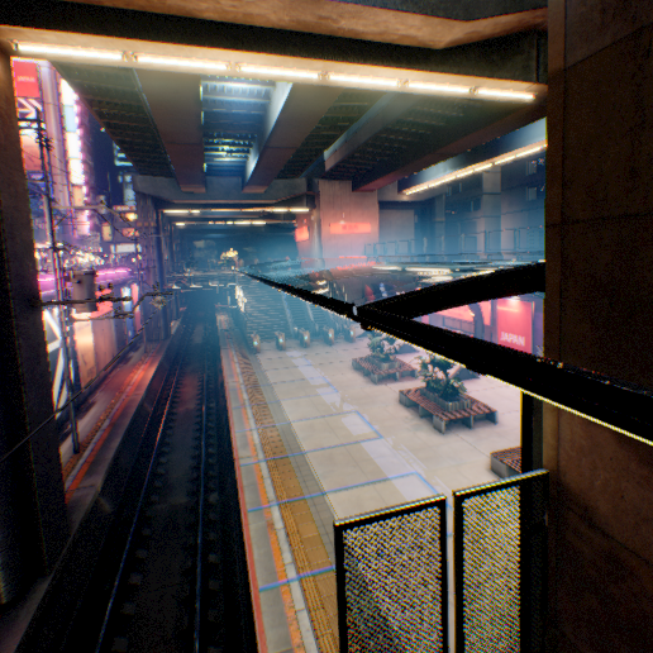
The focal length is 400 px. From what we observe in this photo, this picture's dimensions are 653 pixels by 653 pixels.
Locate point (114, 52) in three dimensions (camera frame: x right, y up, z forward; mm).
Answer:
(-5069, 6582, 9532)

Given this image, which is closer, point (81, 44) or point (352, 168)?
point (81, 44)

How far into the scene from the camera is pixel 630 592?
148 inches

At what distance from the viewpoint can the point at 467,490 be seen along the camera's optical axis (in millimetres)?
4210

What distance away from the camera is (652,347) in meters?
3.27

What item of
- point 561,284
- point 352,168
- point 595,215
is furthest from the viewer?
point 352,168

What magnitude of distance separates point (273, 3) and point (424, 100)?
15443mm

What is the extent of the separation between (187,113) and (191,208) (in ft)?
75.5

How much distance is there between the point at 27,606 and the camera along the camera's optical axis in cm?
956

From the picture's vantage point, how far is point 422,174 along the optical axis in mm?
37986

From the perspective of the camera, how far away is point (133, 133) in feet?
80.5

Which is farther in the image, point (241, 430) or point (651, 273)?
point (241, 430)

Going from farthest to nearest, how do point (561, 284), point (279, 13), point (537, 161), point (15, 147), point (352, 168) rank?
point (537, 161) → point (352, 168) → point (15, 147) → point (279, 13) → point (561, 284)

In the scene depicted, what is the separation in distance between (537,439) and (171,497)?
45.7ft

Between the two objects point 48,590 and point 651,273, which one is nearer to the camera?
point 651,273

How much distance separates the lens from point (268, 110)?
20557 mm

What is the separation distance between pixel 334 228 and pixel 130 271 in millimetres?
20237

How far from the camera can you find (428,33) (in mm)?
10091

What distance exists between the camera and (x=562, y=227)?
13.0ft

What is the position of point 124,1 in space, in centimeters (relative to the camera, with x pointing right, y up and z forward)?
(-441, 712, 862)

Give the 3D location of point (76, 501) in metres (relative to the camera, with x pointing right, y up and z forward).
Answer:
(-7.84, -5.48, 13.49)

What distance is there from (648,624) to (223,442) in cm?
1866

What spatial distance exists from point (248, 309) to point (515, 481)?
37.0 metres
